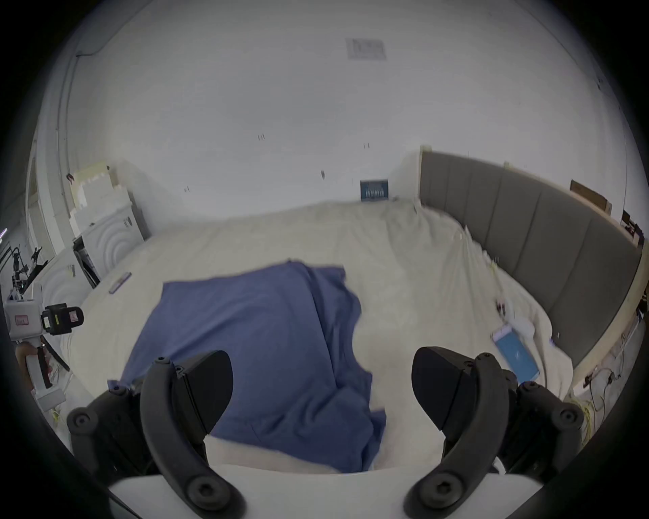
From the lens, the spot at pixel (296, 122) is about 0.919 m away.
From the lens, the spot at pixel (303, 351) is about 0.351 m away.
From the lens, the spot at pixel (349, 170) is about 1.078 m away.
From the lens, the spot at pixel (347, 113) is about 0.887 m away.
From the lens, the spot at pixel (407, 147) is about 0.980 m away.
